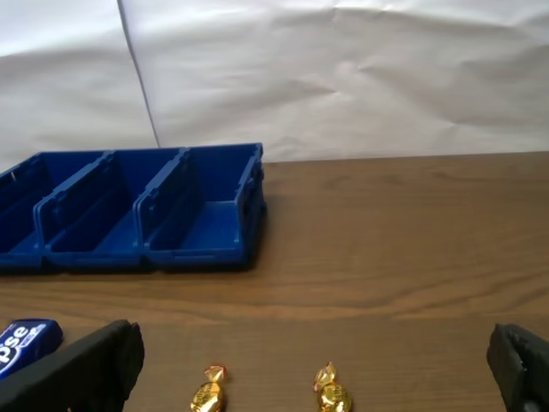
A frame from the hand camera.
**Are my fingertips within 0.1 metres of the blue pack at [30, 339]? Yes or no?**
no

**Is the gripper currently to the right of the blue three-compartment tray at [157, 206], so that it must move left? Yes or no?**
yes

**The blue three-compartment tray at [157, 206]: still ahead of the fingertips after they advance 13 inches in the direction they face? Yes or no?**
no

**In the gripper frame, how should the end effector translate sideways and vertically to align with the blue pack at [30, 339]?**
left by 0.221 metres / down by 0.146 metres

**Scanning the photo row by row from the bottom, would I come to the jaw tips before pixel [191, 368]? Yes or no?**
no

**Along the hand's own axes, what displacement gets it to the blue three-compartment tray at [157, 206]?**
left by 0.165 metres / down by 0.098 metres / forward by 0.249 metres

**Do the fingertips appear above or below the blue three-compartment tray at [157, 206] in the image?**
below

